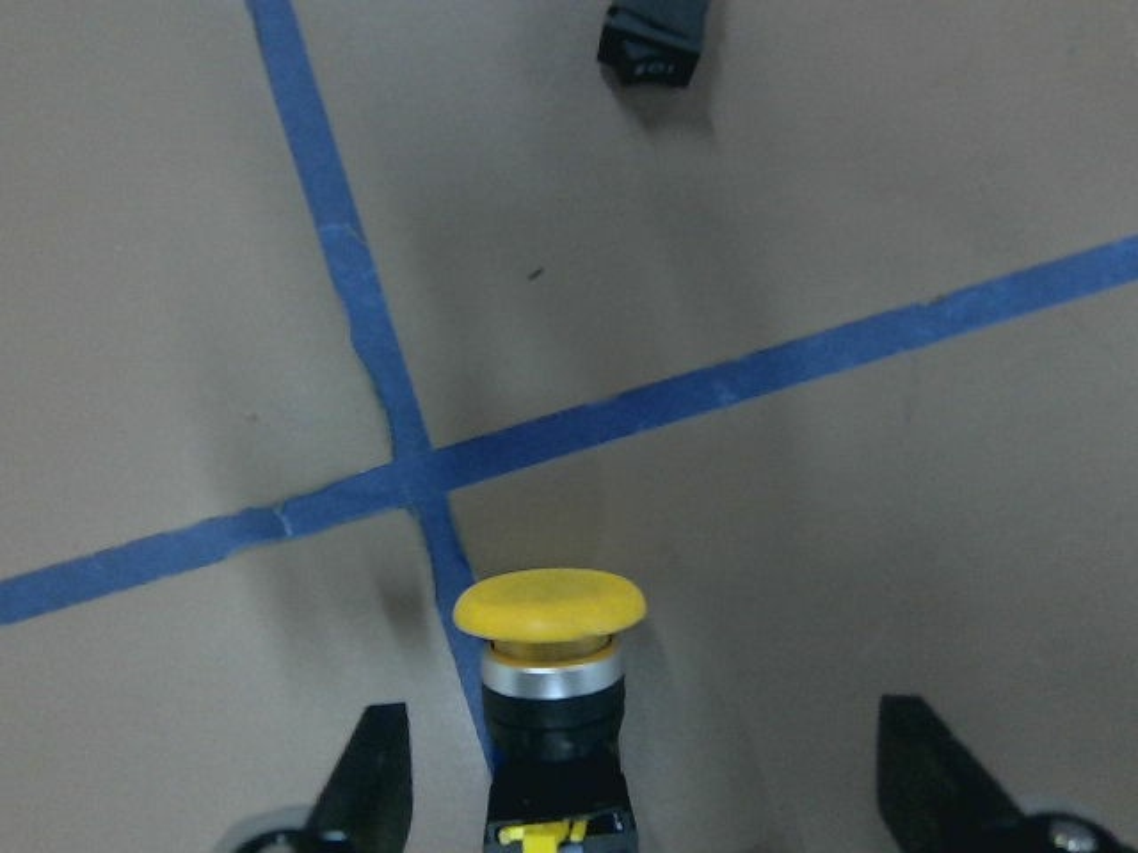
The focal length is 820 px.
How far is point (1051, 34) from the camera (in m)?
0.187
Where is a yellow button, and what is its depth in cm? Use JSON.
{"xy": [539, 605], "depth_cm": 15.9}
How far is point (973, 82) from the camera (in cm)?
18.7
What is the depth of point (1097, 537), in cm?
19.4
